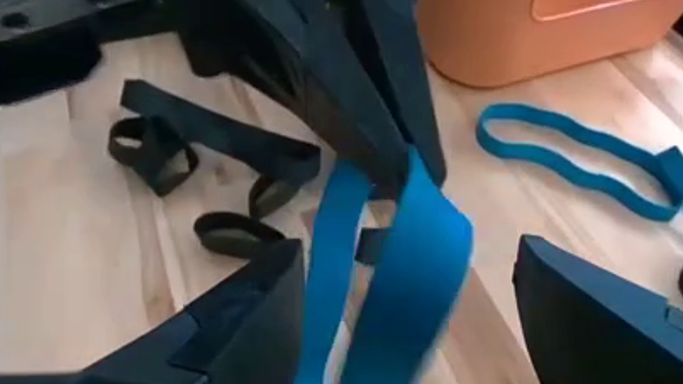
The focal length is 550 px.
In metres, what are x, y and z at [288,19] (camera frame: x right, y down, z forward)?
(-0.011, -0.038, 0.119)

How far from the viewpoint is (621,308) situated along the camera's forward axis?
2.88 inches

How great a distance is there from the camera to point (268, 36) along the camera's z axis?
0.399ft

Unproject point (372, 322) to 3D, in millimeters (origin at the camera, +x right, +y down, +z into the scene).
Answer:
(6, 25, 109)

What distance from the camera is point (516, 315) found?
0.324m

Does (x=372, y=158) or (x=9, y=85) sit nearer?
(x=372, y=158)

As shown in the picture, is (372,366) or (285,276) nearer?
(285,276)

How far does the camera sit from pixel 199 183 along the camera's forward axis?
1.233ft

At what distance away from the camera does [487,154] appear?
0.401 metres

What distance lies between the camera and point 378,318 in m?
0.108

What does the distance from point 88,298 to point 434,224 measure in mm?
275

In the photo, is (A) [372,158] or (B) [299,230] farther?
(B) [299,230]

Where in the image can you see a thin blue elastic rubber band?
[380,276]

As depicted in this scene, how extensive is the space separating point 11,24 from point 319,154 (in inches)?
9.70

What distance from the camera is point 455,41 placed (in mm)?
413

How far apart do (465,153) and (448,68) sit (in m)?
0.081

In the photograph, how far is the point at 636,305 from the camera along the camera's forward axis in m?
0.075

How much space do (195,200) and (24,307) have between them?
0.370ft
